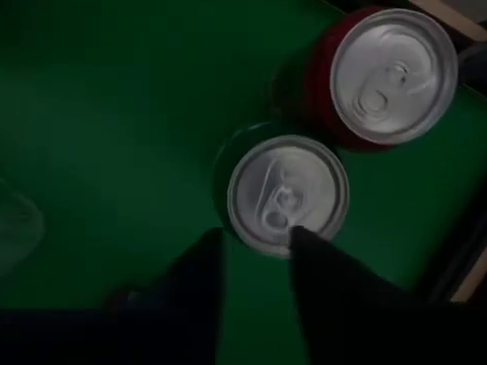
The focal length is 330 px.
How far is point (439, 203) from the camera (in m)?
0.291
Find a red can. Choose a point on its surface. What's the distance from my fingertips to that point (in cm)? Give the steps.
Where the fingertips would meet: pixel (249, 241), depth ≈ 10.9 cm
Red can: pixel (378, 74), depth ≈ 14.4 cm
Forward = object depth - fingertip depth = 14.4 - 10.9 = 3.5 cm
Right of the fingertips ≈ 6.0 cm
Down from the fingertips ≈ -6.7 cm
Straight-line distance = √(forward² + right² + down²) = √(3.5² + 6.0² + (-6.7)²) = 9.7 cm
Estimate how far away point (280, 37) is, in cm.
26.2
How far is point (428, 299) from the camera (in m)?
0.295
